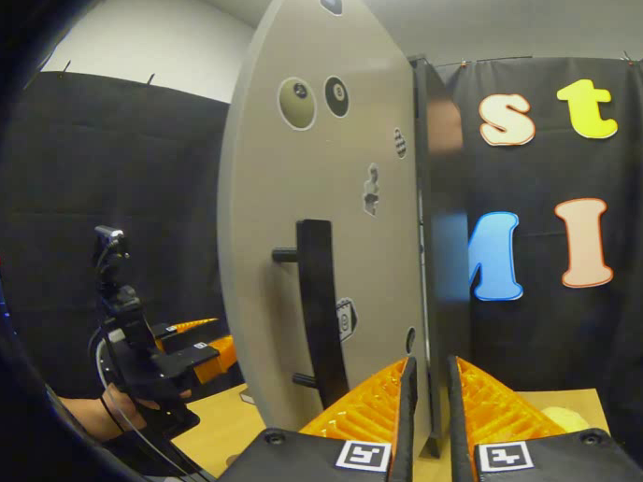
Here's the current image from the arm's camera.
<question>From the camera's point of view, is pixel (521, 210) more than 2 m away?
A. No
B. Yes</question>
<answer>A. No</answer>
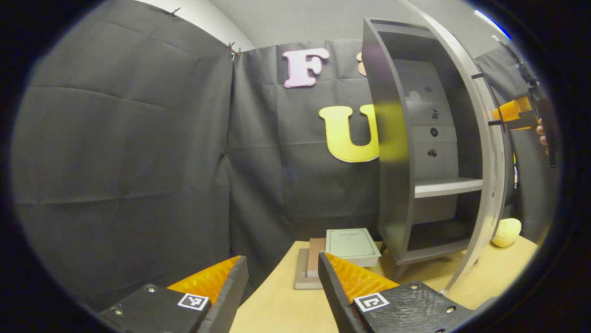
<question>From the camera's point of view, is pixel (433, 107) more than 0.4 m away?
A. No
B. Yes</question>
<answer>B. Yes</answer>
